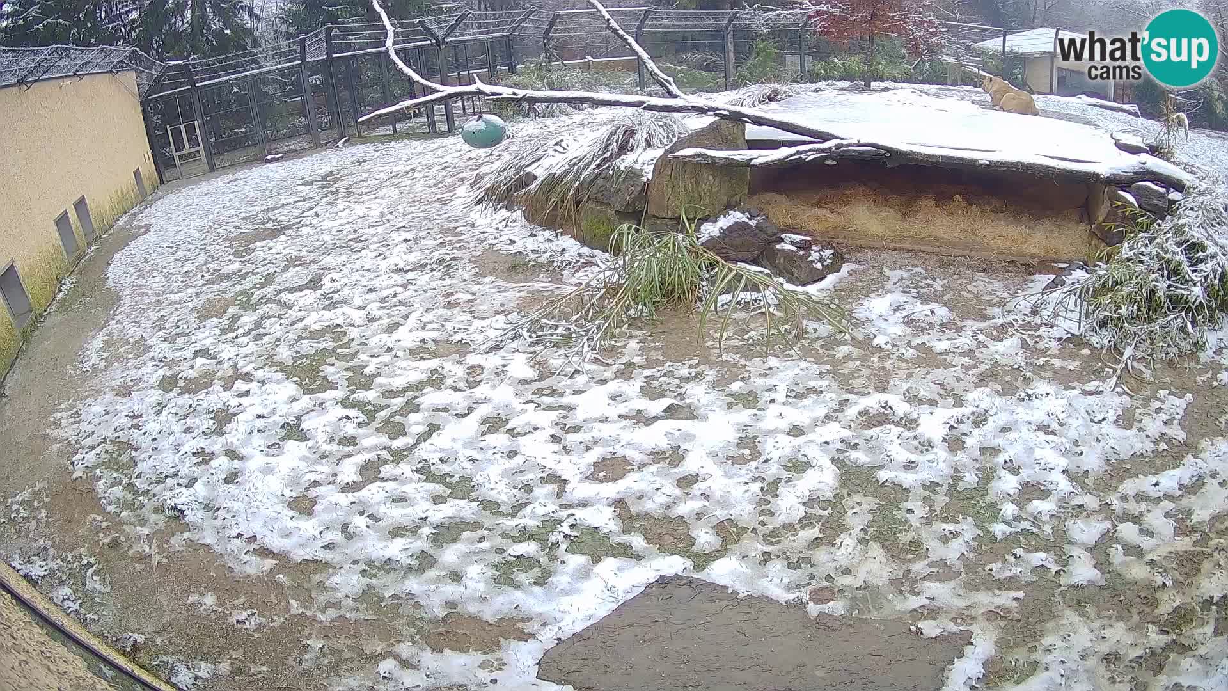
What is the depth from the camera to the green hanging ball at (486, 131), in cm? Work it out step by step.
Edge pixels: (460, 132), (507, 132)
Physical size across the view ≈ 35.7 cm
Size in the image = 507 - 460 = 47 px
Focal length ≈ 820 px
Distance = focal length * physical size / size in the image = 820 * 35.7 / 47 = 622.9 cm
